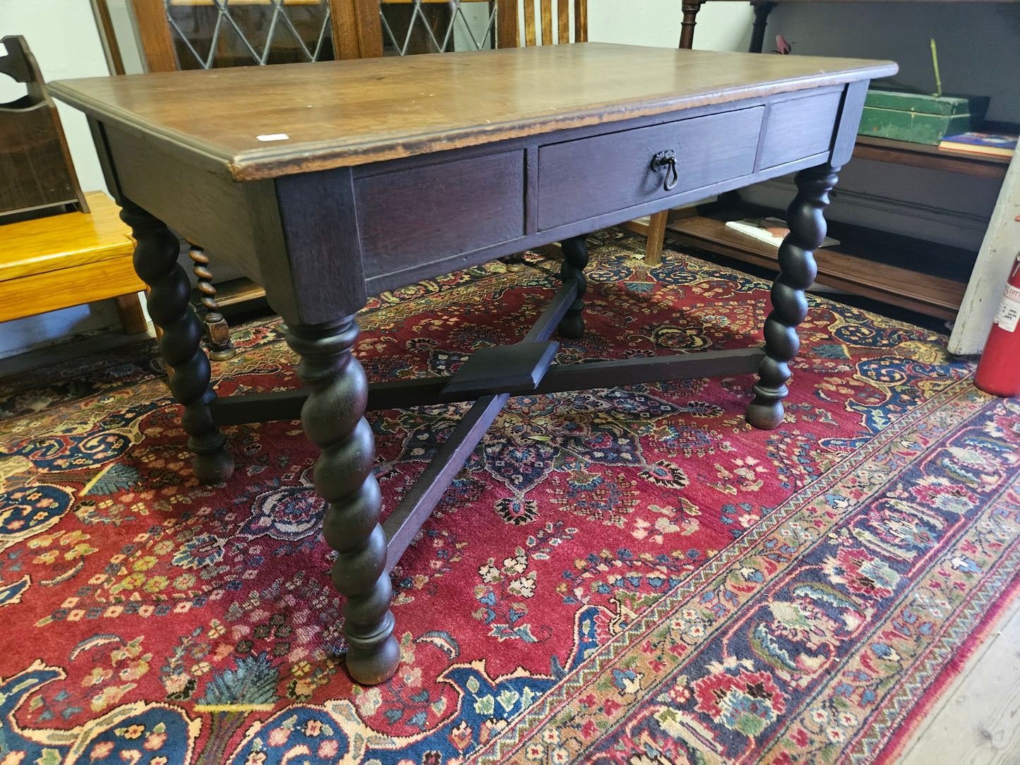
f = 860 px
### Tell me how long the painted black table base at (488, 389) is, end to end. No need to be exact.
124 centimetres

### How far into the scene is the painted black table base at (488, 389), counting from the camera? No need to be exact.
183 centimetres

### how far apart the painted black table base at (488, 389) and the green painted box at (920, 116)
No need to be exact.
157 centimetres

